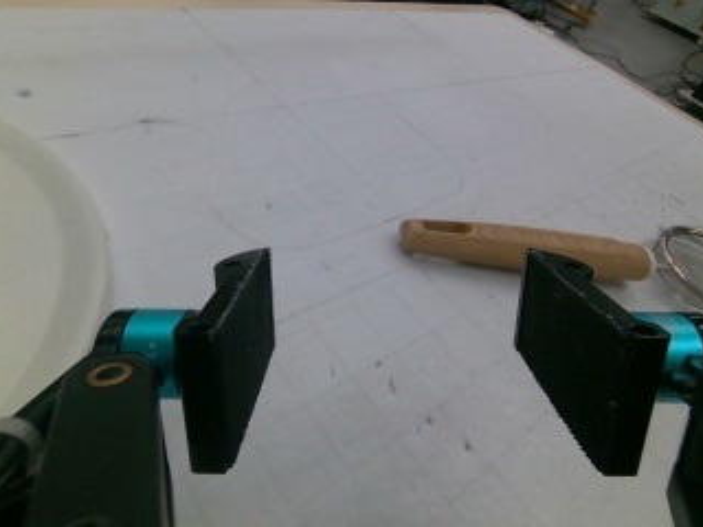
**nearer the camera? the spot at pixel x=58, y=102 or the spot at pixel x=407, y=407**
The spot at pixel x=407, y=407

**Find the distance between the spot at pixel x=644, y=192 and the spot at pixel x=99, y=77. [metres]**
0.34 m

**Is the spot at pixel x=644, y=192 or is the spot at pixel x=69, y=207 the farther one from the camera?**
The spot at pixel x=644, y=192

